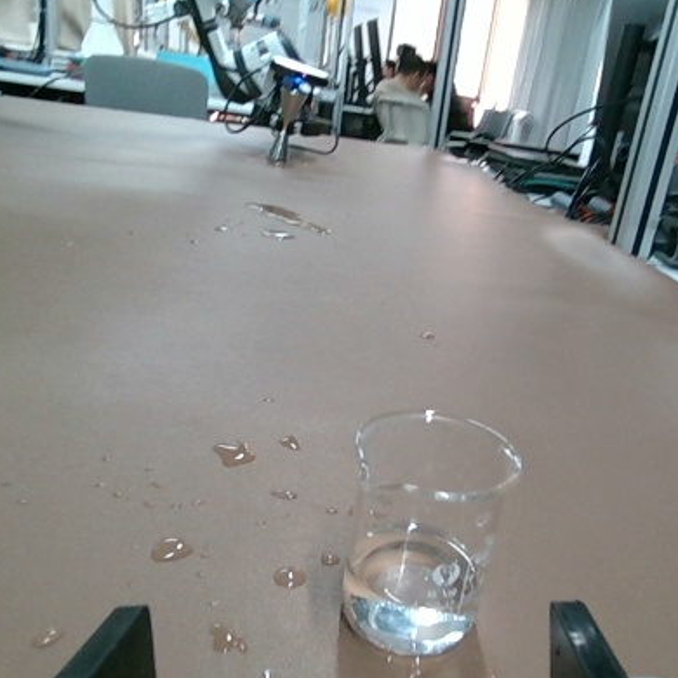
the cup @ (438, 471) approach depth from the fingertips ... 60 millimetres
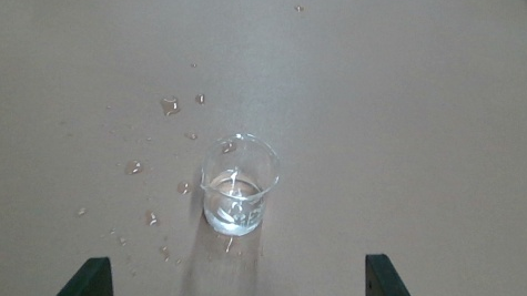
the cup @ (240, 164) approach depth from the fingertips ... 182 millimetres
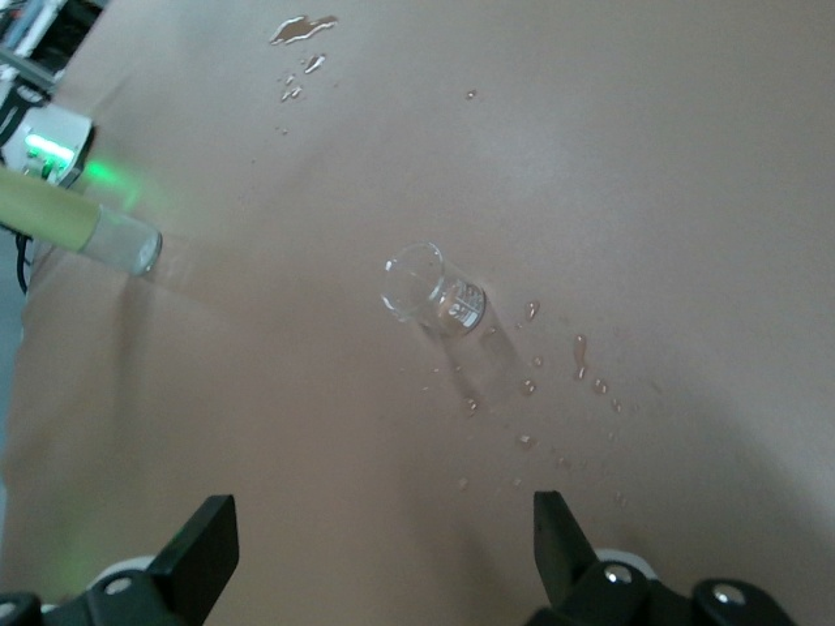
the cup @ (448, 307) approach depth from the fingertips ... 217 millimetres
